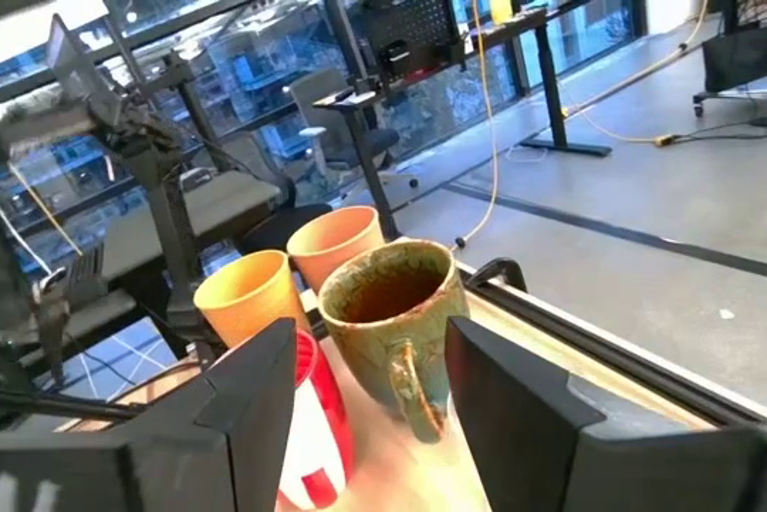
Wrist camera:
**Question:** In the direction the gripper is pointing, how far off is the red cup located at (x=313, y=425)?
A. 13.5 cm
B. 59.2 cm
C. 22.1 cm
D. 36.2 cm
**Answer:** A

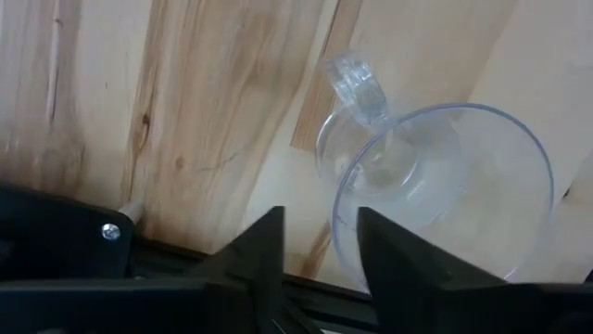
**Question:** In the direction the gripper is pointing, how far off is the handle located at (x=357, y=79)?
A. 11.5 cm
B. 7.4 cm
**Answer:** B

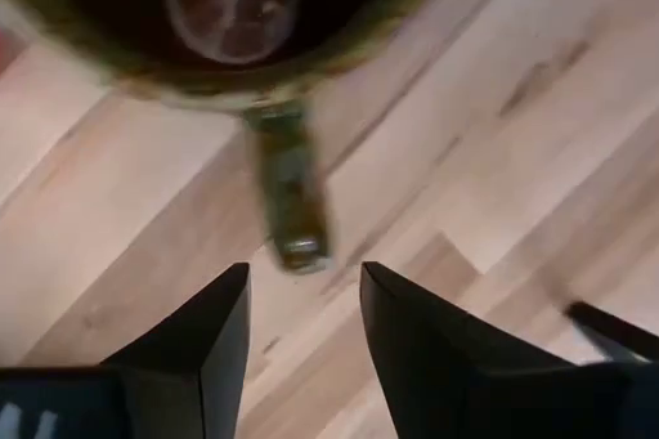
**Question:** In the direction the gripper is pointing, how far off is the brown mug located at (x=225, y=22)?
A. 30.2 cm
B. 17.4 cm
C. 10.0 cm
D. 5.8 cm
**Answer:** C

